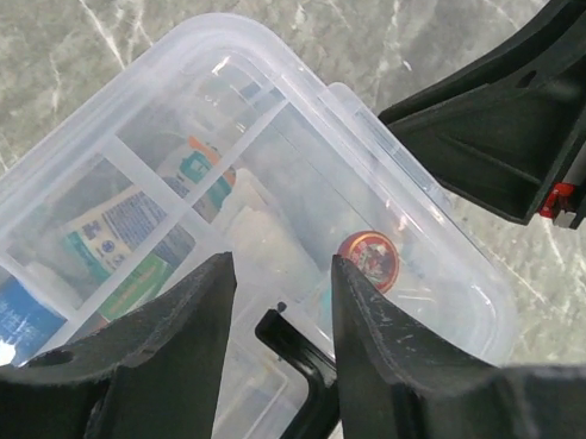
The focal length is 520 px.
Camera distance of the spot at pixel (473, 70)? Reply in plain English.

Seen from the camera, the spot at pixel (473, 70) lies at a depth of 23.2cm.

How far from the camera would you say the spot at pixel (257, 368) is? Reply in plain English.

From the lens, the spot at pixel (257, 368) is about 15.8cm away.

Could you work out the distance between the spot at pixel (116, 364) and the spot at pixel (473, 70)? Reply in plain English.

The straight-line distance between the spot at pixel (116, 364) and the spot at pixel (473, 70) is 21.1cm.

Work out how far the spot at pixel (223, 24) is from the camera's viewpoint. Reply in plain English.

Seen from the camera, the spot at pixel (223, 24) lies at a depth of 16.4cm.

